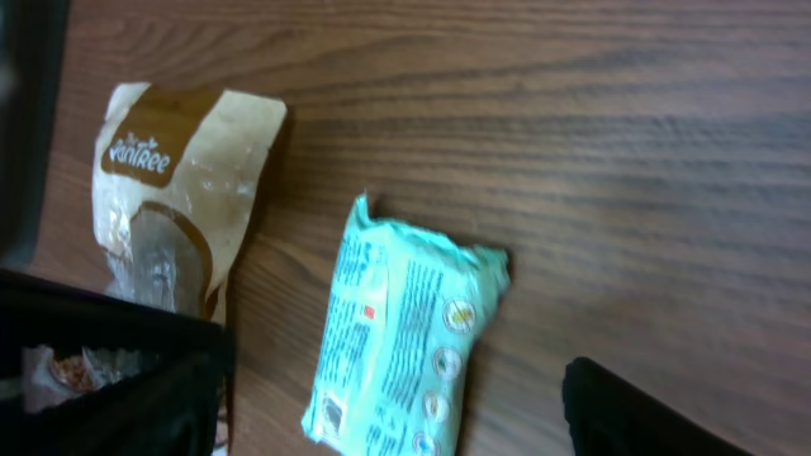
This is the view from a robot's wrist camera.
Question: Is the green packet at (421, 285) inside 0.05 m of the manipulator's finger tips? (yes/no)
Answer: No.

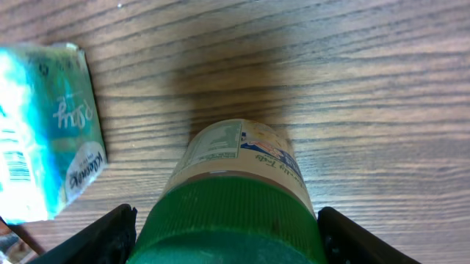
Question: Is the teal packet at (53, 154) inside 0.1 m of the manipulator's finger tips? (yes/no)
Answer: Yes.

